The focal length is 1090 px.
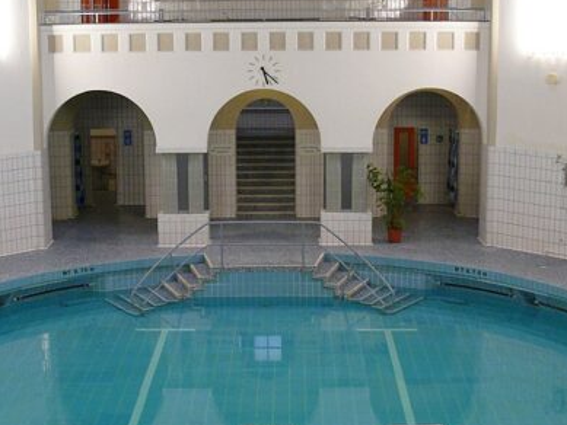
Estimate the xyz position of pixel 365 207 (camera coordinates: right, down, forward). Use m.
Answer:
(1.62, -0.10, 21.67)

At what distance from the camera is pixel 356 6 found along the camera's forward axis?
25119 millimetres

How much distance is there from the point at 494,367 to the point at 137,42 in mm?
9715

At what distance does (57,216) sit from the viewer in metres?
24.3

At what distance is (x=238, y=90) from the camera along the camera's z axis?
69.9 ft

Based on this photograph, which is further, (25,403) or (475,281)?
(475,281)

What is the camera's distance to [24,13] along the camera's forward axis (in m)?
20.2

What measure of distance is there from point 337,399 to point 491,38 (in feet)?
29.6

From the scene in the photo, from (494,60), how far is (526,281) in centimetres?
451

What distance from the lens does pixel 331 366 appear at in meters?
15.8

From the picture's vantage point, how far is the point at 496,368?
15.6 metres

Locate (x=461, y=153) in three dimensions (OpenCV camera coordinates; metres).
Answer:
(4.00, -1.33, 24.54)

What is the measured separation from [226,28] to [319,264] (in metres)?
4.94

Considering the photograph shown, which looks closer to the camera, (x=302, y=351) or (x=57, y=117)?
(x=302, y=351)

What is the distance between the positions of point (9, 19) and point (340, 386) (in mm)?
9794

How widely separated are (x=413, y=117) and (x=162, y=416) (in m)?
13.7

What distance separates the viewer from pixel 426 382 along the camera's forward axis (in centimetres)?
1506

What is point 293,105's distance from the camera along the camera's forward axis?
23.5 metres

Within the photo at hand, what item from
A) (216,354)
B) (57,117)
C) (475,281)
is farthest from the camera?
(57,117)

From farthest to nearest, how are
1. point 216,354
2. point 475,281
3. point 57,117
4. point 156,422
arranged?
point 57,117, point 475,281, point 216,354, point 156,422

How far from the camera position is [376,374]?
15.4m

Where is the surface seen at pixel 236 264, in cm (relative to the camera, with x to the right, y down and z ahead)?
(-87, 97, 2027)

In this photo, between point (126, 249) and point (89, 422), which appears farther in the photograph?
point (126, 249)
